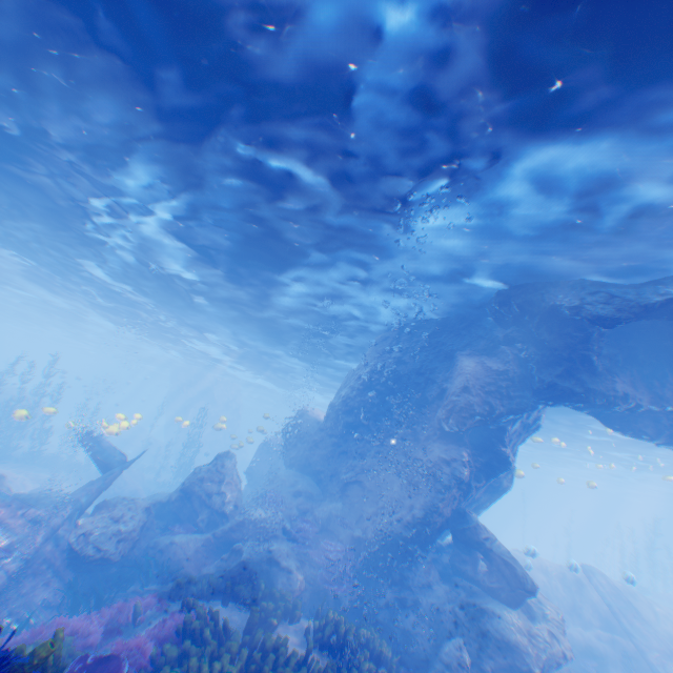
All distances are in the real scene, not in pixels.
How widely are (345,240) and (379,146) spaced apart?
12.3 feet

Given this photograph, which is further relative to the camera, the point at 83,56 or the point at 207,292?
the point at 207,292

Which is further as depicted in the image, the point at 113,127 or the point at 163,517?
the point at 163,517

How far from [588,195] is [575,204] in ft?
1.04

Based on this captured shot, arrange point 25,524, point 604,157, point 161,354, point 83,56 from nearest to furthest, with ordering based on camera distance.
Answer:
point 604,157, point 83,56, point 25,524, point 161,354

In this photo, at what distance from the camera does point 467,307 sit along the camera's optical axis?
13.2 metres

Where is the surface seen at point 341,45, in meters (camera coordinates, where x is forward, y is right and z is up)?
(5.86, 0.08, 5.06)

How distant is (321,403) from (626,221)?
44764 mm

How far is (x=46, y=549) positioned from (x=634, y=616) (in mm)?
26665

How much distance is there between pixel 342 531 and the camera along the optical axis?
46.7ft

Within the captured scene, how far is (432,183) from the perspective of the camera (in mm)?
8086

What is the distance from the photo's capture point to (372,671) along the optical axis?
26.1 ft

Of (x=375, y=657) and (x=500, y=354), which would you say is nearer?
(x=375, y=657)

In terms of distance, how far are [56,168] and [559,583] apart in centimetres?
3213

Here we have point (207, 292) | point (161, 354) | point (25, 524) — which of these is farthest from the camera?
point (161, 354)

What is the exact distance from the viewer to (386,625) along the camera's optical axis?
1109 centimetres

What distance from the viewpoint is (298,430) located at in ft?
64.7

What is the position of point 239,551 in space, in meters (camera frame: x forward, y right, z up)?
(11.38, -3.29, -7.27)

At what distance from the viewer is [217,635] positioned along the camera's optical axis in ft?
24.9

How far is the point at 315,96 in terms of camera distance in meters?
6.80

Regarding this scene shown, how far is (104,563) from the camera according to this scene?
10.9 metres

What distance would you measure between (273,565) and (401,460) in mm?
6313

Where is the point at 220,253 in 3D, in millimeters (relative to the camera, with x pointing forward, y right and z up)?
(14094, -4867, 3457)
